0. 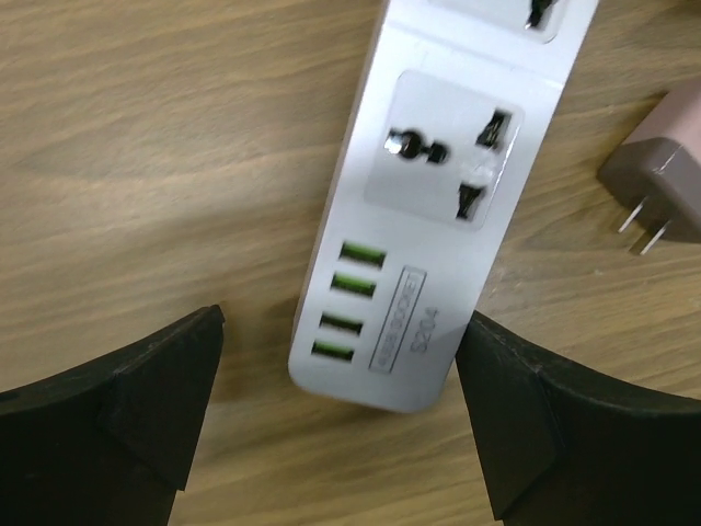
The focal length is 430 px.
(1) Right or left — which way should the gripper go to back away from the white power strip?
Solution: Left.
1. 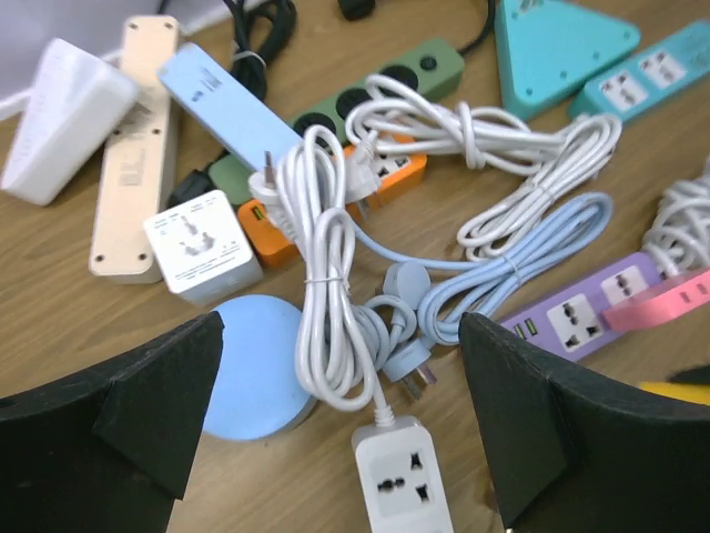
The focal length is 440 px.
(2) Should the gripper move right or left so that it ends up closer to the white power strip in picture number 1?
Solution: Left.
